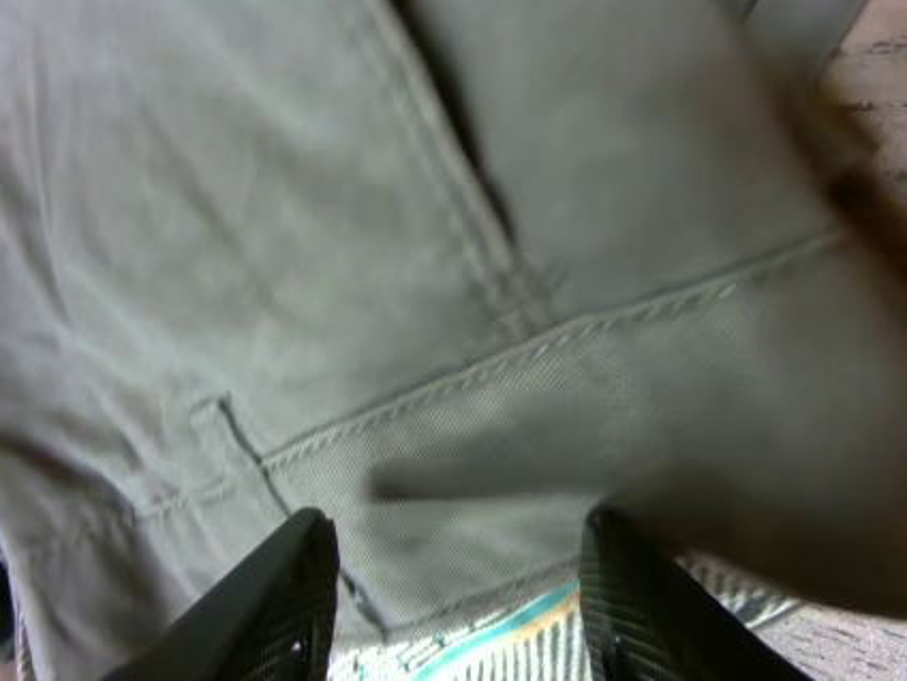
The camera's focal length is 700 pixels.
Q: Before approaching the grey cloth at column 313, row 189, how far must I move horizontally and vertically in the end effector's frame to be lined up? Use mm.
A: Move the gripper 28 millimeters to the left and 33 millimeters up.
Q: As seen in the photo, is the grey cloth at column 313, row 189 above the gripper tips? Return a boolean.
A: True.
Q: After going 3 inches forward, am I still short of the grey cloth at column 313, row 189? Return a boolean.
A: false
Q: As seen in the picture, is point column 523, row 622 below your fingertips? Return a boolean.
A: True.
